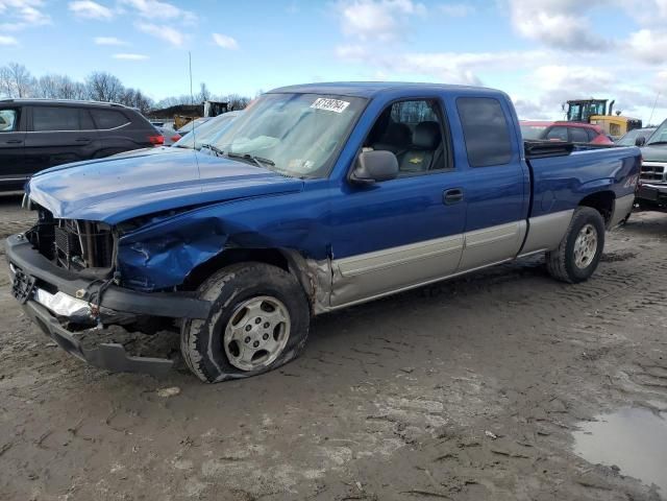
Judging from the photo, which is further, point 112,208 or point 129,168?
point 129,168

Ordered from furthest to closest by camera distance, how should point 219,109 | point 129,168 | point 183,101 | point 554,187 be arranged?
point 183,101, point 219,109, point 554,187, point 129,168

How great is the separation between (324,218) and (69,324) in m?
1.65

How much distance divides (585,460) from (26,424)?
3.01 m

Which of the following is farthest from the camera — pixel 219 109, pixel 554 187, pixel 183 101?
pixel 183 101

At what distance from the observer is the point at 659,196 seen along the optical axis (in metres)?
8.70

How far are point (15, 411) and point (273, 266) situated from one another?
1696 millimetres

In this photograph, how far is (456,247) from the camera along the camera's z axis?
15.0ft

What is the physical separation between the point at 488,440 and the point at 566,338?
1831 mm

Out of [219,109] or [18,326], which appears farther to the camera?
[219,109]

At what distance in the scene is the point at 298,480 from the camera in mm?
2715

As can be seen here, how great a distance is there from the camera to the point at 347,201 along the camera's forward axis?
3.81 m

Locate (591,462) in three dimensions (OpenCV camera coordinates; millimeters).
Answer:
(1339, 1101, 2947)

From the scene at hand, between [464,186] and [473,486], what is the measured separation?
2430mm

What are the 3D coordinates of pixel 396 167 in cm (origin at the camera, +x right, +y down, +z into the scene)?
(43, -56, 385)

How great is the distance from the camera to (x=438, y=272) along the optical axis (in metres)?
4.58

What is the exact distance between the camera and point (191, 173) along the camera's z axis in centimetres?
368

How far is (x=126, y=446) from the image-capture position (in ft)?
9.65

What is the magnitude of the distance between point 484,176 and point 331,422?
2.46 metres

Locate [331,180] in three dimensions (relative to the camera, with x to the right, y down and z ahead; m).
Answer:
(-0.01, -0.47, 3.78)

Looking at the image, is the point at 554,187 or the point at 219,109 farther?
the point at 219,109

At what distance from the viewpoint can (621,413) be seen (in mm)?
3471

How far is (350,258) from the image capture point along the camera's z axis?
3900mm
